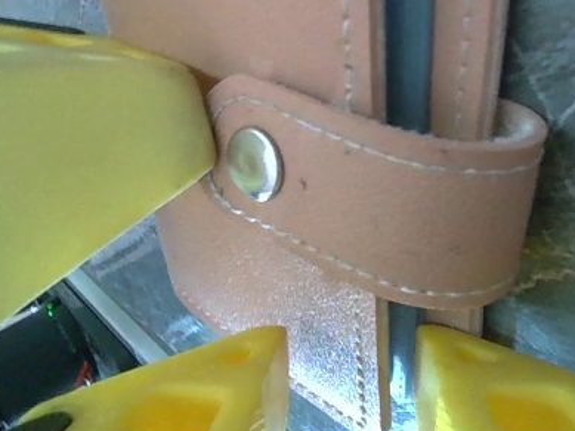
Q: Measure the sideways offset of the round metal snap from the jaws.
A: left 1.3 centimeters
